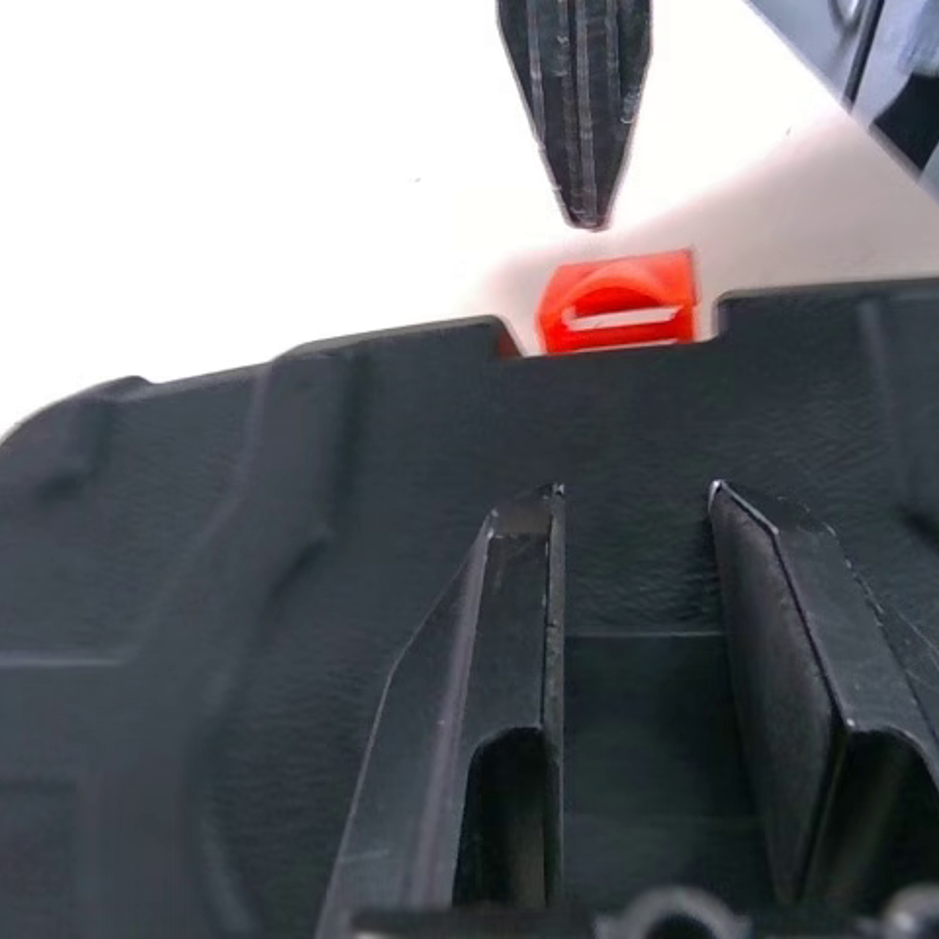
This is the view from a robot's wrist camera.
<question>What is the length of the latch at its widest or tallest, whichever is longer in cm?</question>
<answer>3</answer>
